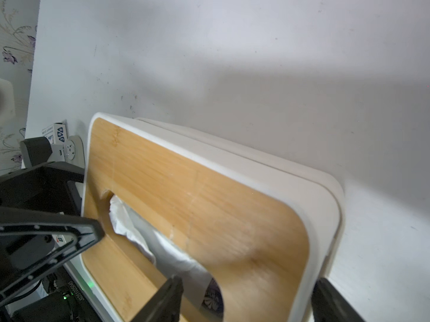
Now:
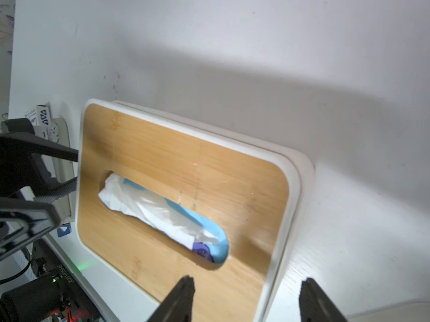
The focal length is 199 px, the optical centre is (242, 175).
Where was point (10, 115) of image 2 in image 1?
[27, 132]
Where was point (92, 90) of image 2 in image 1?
[109, 109]
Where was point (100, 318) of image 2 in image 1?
out of view
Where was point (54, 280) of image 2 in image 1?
[65, 297]
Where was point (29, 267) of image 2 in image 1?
[41, 283]
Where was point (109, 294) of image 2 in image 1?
hidden
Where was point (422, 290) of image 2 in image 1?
out of view
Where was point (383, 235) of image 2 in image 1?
[417, 272]
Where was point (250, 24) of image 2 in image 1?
[272, 50]
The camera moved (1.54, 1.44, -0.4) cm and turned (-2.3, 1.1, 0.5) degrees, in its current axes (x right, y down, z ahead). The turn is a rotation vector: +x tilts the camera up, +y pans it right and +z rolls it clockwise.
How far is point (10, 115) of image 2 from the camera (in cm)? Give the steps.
In image 1: (27, 132)
Lens distortion: small
With the camera's turn undone = (27, 132) rotated by (2.3, -1.1, -0.5) degrees = (16, 124)
Disparity in y = 124 - 115 = 9 px, too small to triangulate
Depth ~ 39.8 cm
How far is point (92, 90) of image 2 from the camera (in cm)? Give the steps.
In image 1: (109, 109)
Lens distortion: small, but non-square pixels can throw off triangulation
Depth ~ 27.3 cm
